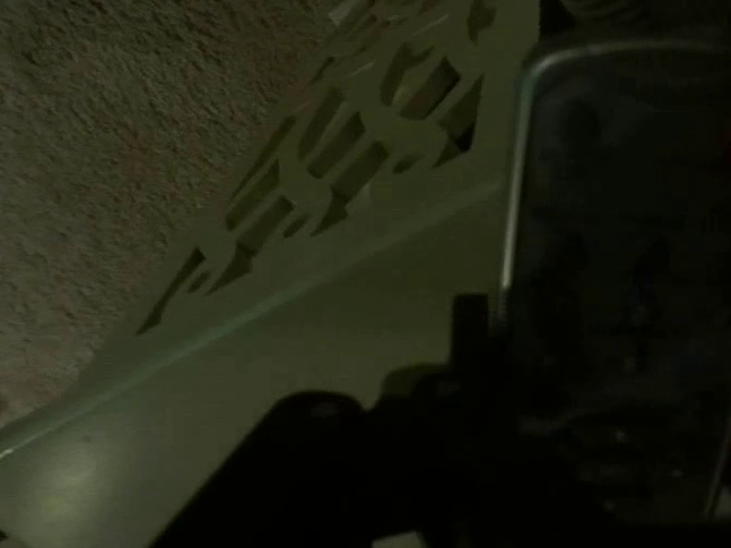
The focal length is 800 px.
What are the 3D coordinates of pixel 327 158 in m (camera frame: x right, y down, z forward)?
(-0.019, -0.060, 0.419)

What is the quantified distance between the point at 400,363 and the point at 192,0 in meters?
0.835

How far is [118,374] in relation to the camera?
0.288 m

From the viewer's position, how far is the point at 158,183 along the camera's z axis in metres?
1.141

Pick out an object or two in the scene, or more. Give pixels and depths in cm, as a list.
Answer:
- remote control [642,253]: 13.0 cm

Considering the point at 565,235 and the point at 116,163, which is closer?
the point at 565,235

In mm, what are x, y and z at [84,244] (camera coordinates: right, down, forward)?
(-404, -44, 1228)

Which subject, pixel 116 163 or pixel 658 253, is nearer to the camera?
pixel 658 253

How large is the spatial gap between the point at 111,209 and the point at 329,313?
1001 mm

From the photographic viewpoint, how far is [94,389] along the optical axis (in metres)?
0.291

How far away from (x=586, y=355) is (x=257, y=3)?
35.75 inches

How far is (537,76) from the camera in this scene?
0.126m

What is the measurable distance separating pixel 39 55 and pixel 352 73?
0.655 meters

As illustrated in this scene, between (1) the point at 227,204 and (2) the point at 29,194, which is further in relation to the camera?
(2) the point at 29,194

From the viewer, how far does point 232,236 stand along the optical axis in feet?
1.322

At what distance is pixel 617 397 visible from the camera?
13.9 cm

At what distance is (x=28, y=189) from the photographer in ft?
3.882

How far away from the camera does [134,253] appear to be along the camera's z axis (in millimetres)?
1221
